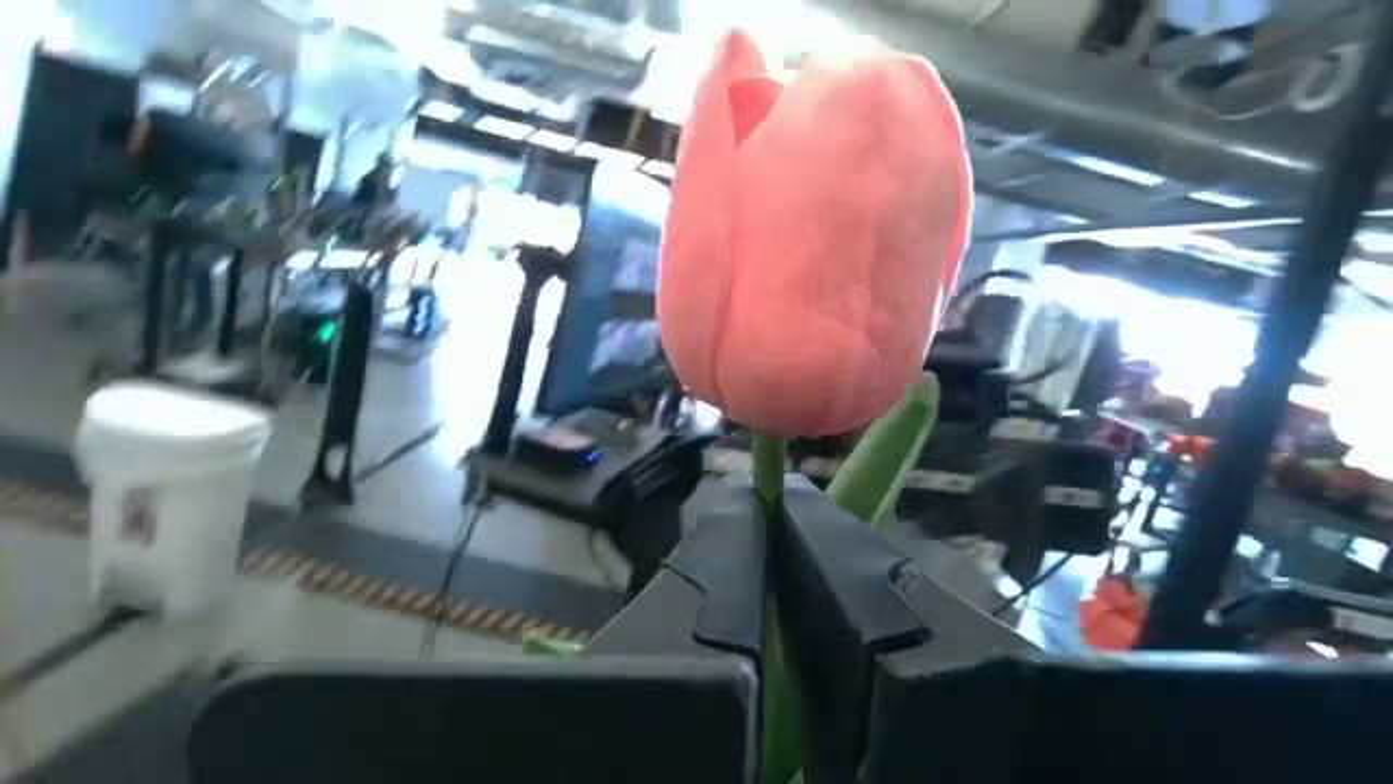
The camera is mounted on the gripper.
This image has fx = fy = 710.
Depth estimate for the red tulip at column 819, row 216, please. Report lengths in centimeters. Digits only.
8.7
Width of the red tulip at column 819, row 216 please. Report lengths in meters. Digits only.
0.039
